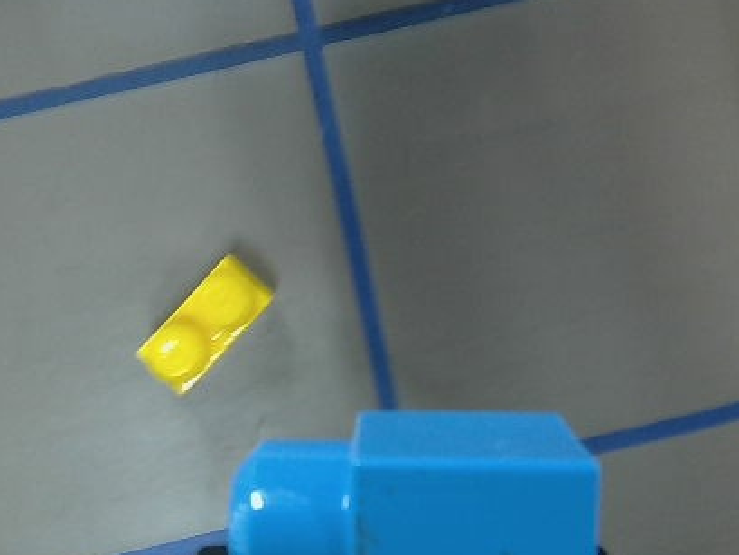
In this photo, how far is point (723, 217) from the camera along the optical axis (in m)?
0.452

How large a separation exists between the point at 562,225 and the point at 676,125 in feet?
0.263

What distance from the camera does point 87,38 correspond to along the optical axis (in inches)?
16.57

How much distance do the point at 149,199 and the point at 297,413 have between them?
13.4 cm

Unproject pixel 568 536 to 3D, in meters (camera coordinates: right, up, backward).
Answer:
(0.029, -0.038, -0.125)

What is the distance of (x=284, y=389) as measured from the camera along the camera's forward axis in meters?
0.435

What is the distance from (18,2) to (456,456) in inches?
15.11

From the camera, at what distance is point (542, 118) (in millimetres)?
442

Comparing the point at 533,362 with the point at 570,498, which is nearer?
the point at 570,498

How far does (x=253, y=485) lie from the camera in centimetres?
13.8

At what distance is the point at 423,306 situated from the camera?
17.32 inches

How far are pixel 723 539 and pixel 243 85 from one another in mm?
352

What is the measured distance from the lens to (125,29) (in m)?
0.422

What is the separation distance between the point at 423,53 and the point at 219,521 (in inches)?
10.45

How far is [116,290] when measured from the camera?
0.426 meters

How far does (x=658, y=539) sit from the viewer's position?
0.454 m

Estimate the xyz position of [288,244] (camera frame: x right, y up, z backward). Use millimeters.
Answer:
(-42, 17, -433)

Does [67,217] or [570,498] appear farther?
[67,217]

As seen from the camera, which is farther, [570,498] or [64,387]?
[64,387]

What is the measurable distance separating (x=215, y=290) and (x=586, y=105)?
217mm

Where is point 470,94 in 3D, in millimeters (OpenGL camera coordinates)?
(53, 95, -438)
